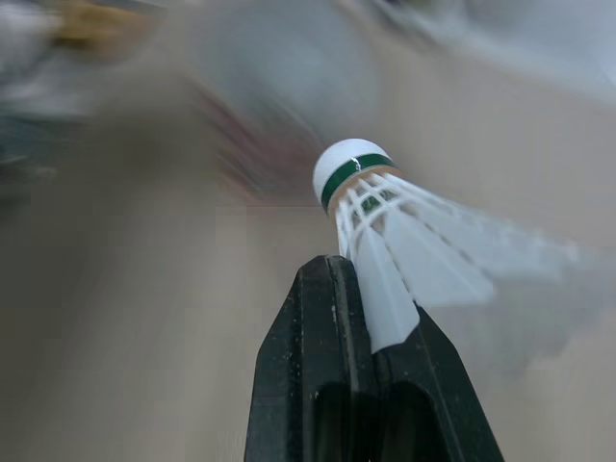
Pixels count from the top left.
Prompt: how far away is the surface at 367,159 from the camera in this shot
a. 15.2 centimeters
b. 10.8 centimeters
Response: b

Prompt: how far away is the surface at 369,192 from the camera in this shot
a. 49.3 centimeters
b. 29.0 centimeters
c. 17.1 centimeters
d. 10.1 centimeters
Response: d

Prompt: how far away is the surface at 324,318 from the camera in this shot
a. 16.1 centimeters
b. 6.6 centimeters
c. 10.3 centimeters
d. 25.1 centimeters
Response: b

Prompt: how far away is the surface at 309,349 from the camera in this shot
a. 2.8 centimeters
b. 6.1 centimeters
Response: b

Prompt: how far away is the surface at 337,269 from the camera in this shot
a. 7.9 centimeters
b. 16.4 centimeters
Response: a

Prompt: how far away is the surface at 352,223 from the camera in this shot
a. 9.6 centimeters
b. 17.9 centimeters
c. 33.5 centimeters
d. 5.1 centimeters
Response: a

